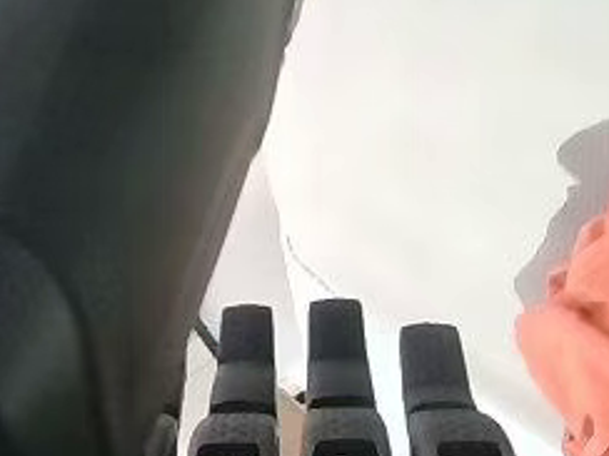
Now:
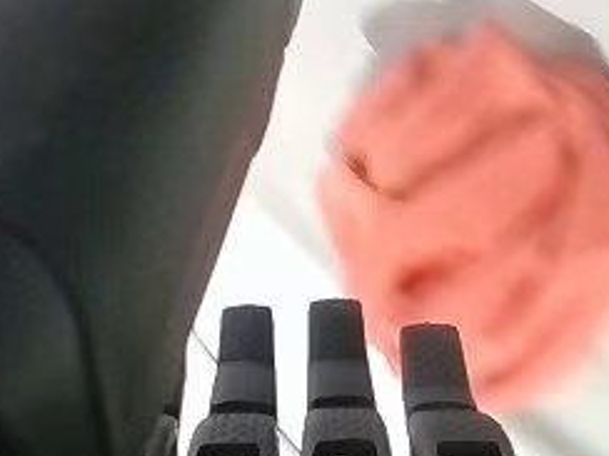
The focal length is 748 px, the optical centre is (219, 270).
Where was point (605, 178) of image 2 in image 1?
out of view
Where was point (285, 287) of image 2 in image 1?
hidden
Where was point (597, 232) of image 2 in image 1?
out of view
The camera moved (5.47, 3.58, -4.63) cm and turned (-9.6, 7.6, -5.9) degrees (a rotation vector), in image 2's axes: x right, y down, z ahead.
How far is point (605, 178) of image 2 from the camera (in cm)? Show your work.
Same point in image 1: out of view, so can't triangulate
Estimated depth: about 31.4 cm
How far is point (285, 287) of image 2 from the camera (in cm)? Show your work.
Same point in image 1: hidden, so can't triangulate
Estimated depth: about 76.5 cm
